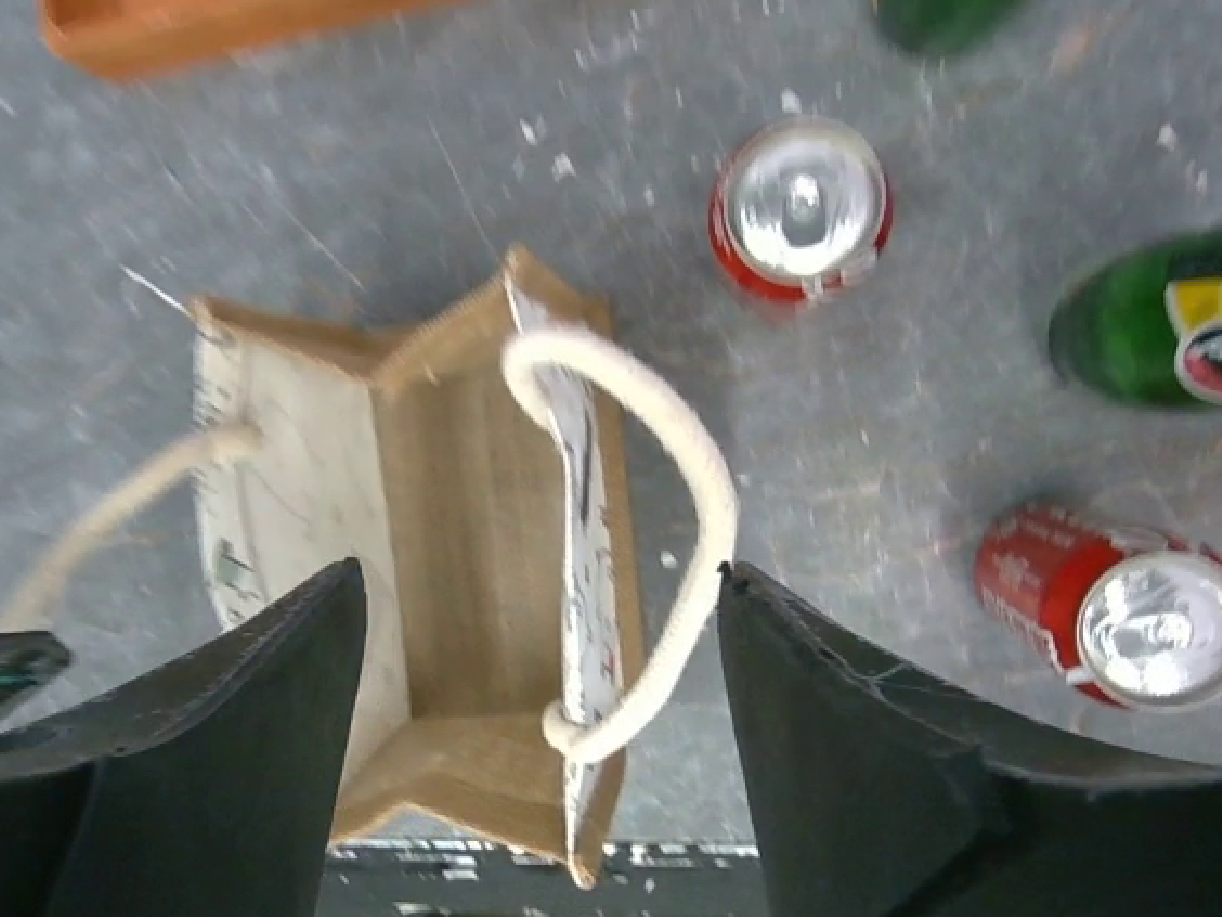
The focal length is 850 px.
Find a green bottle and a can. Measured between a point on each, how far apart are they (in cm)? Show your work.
Green bottle: at (1149, 332), depth ≈ 29.4 cm
Can: at (802, 200), depth ≈ 29.0 cm
Offset across the image ≈ 13.1 cm
Depth offset = 29.4 - 29.0 = 0.4 cm
Total distance = sqrt(offset across the image^2 + depth offset^2) = sqrt(13.1^2 + 0.4^2) = 13.1 cm
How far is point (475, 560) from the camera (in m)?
0.44
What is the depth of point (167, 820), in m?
0.07
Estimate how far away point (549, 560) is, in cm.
43.6
